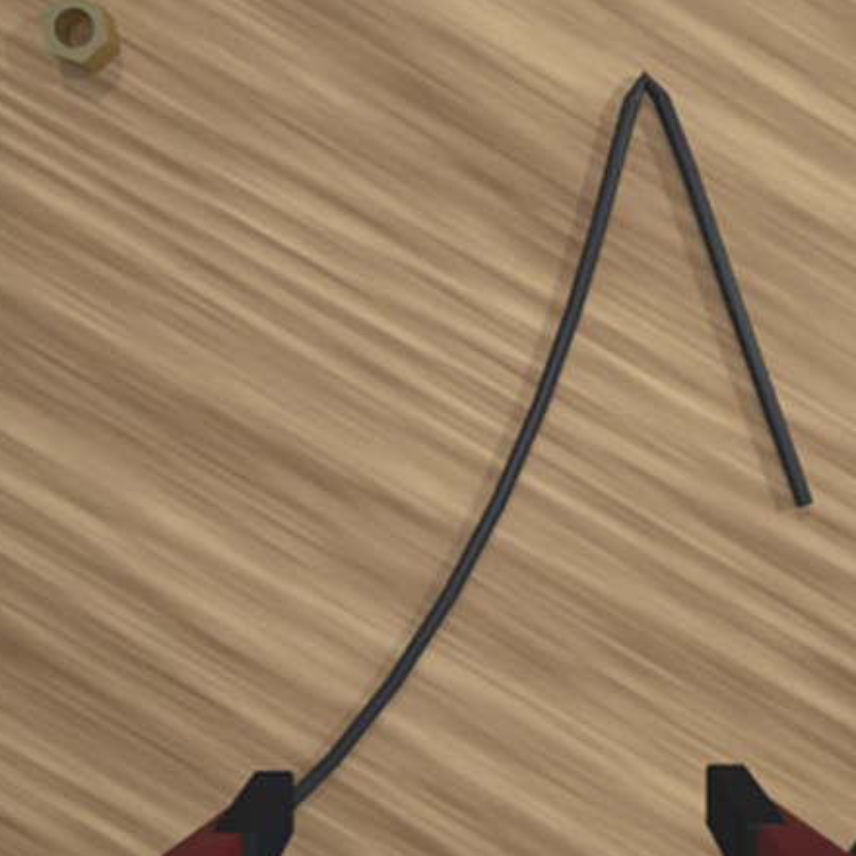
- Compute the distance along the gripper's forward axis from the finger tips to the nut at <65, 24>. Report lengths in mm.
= 107
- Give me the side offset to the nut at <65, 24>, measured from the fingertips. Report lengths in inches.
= left: 4.6
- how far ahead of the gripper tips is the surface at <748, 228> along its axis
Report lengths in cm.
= 11.1
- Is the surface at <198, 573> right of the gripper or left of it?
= left
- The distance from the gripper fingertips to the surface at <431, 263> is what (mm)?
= 152
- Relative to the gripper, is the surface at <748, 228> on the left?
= Nope.
